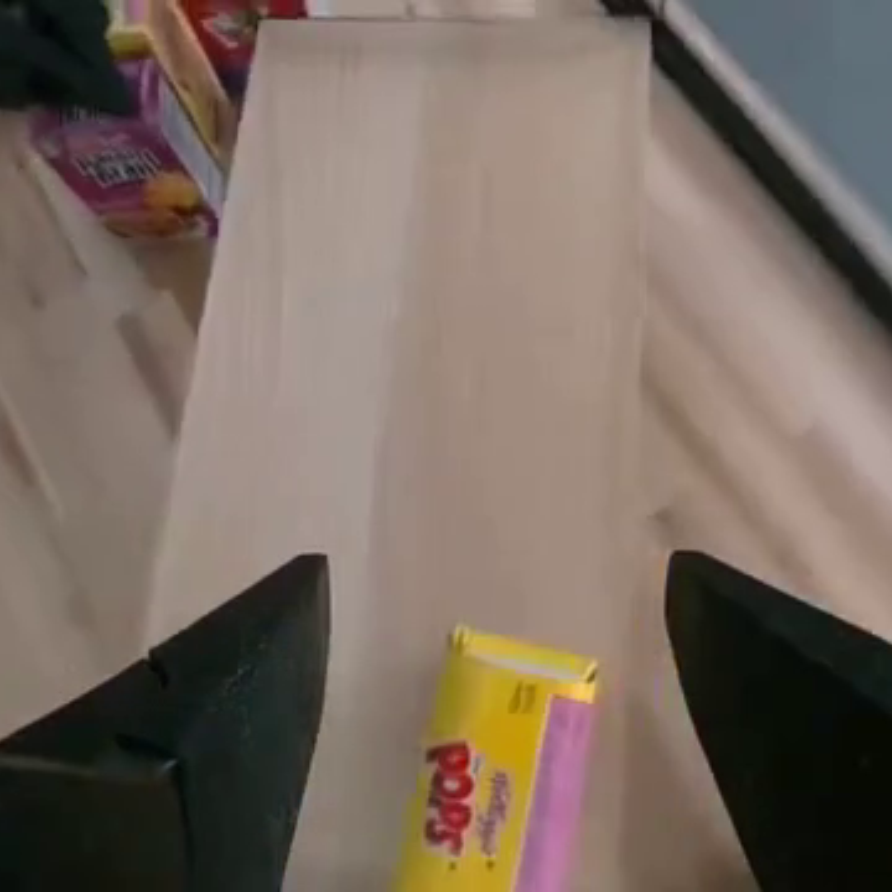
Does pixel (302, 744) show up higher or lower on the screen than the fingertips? lower
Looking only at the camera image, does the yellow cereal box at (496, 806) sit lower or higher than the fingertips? lower
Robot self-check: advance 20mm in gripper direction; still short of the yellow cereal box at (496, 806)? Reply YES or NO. YES
